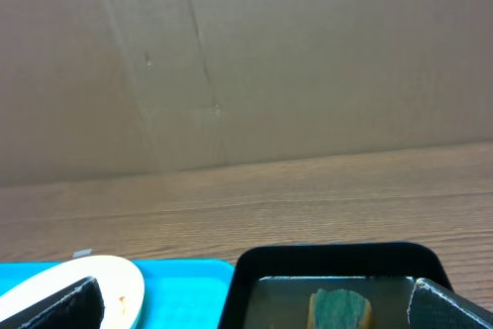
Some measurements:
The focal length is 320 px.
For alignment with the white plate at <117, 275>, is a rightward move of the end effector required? no
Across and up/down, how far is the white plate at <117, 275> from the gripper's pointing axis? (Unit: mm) 161 millimeters to the left and 187 millimeters down
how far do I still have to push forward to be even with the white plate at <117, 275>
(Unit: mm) ~217 millimeters
